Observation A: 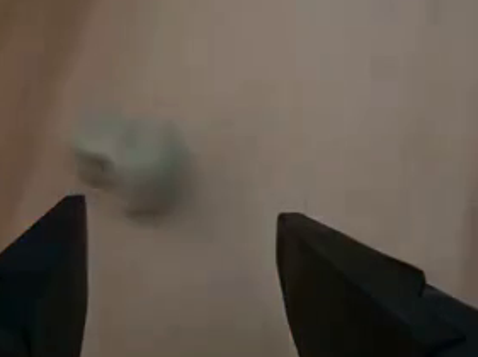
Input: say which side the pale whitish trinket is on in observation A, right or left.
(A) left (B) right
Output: A
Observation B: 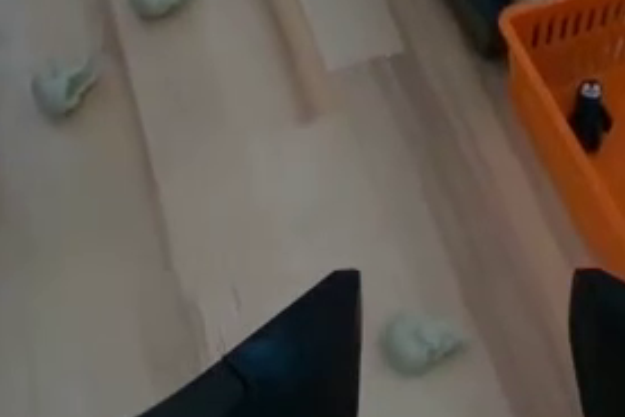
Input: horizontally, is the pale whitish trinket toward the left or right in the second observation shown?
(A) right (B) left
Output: A
